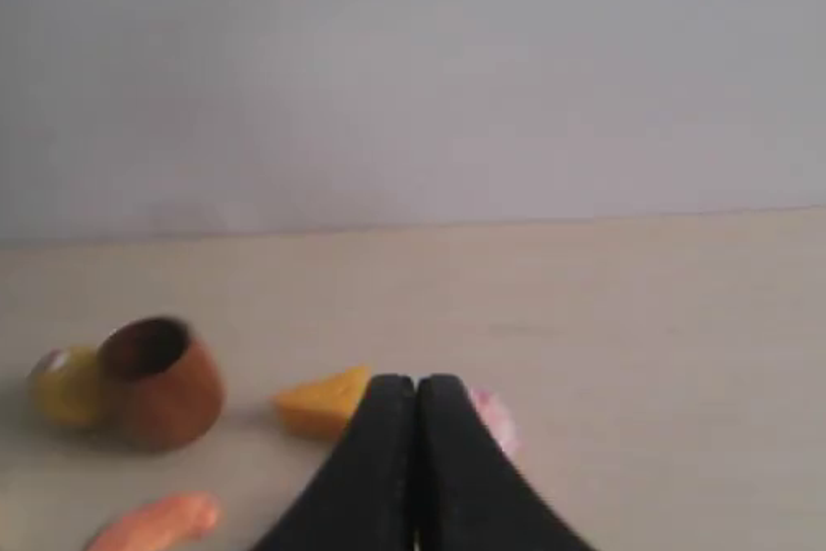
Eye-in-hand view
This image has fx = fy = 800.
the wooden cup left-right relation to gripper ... left
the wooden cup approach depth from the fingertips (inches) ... 13.8
